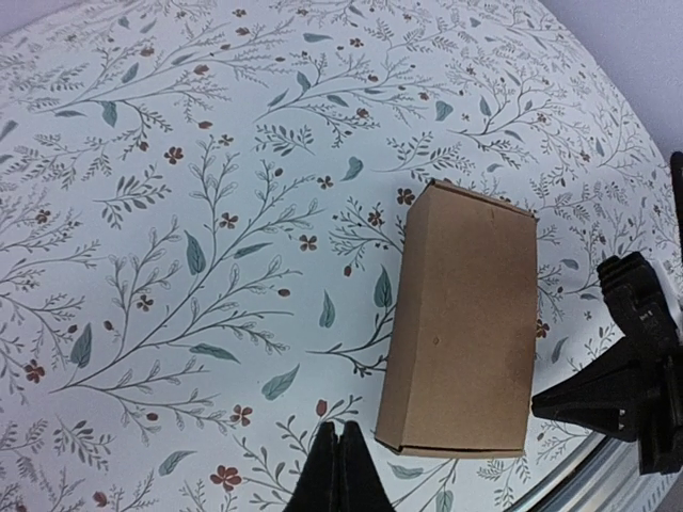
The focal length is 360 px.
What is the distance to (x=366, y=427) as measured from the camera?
0.760 feet

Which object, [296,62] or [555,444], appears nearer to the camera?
[555,444]

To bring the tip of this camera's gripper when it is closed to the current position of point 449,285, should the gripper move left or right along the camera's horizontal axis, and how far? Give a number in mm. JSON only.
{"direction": "right", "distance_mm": 70}

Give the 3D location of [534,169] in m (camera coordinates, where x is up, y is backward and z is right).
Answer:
(0.088, -0.347, 0.211)

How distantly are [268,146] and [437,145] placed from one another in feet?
0.515

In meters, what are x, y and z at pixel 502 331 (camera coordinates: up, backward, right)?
(-0.052, -0.217, 0.107)

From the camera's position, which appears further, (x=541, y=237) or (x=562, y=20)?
(x=562, y=20)

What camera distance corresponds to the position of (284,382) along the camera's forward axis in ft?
0.765

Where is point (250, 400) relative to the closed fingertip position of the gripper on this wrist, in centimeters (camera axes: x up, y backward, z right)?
(-4.8, -13.2, -5.9)

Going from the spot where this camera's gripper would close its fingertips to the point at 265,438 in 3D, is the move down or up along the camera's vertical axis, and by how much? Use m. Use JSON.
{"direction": "down", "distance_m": 0.073}

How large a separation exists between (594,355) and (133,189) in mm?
443

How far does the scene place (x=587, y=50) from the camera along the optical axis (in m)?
0.549

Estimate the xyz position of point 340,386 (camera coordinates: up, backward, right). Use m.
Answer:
(-0.094, -0.239, 0.002)

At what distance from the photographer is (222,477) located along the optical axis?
0.202 meters

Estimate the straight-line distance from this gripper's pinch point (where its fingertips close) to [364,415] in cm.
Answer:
15.6

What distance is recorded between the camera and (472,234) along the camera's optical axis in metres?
0.238

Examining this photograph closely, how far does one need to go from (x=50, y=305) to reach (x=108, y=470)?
5.08 inches

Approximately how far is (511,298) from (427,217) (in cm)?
8.0

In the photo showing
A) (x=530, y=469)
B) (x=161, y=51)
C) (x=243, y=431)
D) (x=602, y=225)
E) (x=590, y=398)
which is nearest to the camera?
(x=590, y=398)

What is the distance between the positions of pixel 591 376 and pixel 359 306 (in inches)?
6.53

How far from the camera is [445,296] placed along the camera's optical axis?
21.9 centimetres

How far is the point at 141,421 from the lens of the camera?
0.669 feet

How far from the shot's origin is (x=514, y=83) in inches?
15.62

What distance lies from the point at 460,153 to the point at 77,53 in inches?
17.12

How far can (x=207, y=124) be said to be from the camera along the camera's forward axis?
292mm

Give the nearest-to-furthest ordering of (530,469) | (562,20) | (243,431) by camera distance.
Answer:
(243,431), (530,469), (562,20)

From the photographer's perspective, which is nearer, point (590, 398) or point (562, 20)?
point (590, 398)
